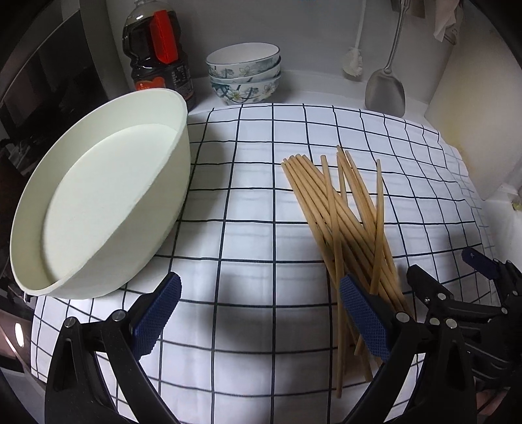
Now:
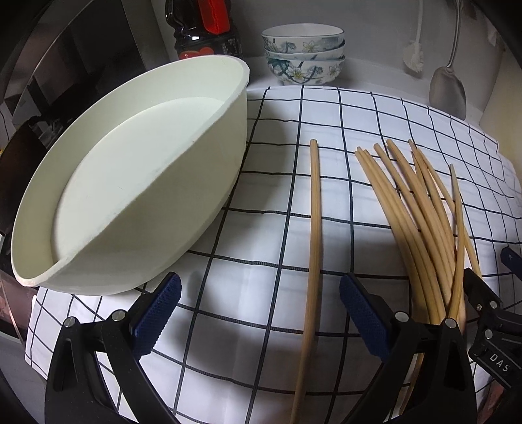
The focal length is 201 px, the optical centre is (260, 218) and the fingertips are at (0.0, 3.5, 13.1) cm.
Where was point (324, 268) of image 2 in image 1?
[254, 258]
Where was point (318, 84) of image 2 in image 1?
[256, 102]
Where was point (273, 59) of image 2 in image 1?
[215, 83]
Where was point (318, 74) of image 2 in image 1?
[254, 93]
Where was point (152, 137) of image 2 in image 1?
[118, 164]
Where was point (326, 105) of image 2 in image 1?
[260, 123]
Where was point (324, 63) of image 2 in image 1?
[259, 84]
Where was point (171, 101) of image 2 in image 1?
[131, 127]
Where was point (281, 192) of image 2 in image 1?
[220, 204]
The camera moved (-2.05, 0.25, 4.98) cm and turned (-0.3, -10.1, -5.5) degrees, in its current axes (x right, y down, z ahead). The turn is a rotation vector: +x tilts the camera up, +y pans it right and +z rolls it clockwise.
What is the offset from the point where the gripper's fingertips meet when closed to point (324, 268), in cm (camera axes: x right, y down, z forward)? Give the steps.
Same point in image 1: (254, 258)
Lens distortion: too large to triangulate
Depth ≈ 12.1 cm
Right of the camera ≈ 4.1 cm
Down from the camera ≈ 3.2 cm
Offset = (right, down, depth) − fingertips = (4.1, 3.2, 12.1) − (0.0, 3.5, 13.1) = (4.1, -0.3, -1.0) cm
If I closed now, would that point be between the fingertips? maybe
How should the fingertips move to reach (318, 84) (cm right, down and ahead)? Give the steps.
Same point in image 1: (256, 102)
Lens distortion: too large to triangulate
Depth ≈ 22.3 cm
Right of the camera ≈ 8.0 cm
Down from the camera ≈ -18.4 cm
Offset = (right, down, depth) − fingertips = (8.0, -18.4, 22.3) − (0.0, 3.5, 13.1) = (8.0, -21.9, 9.2) cm
If I closed now, would that point be between the fingertips? no
